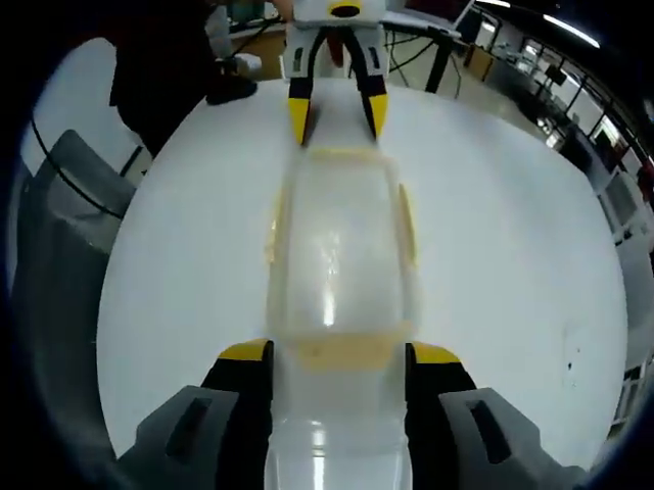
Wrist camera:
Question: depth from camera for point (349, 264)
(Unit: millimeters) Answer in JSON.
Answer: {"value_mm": 166}

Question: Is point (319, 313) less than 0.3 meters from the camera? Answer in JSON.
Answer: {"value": true}

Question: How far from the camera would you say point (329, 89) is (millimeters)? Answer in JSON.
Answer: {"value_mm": 290}

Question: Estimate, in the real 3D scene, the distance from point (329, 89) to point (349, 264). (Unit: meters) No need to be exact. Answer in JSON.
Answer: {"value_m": 0.31}

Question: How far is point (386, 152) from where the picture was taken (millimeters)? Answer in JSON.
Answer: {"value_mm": 223}

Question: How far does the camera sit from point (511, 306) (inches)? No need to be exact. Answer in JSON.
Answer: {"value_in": 6}

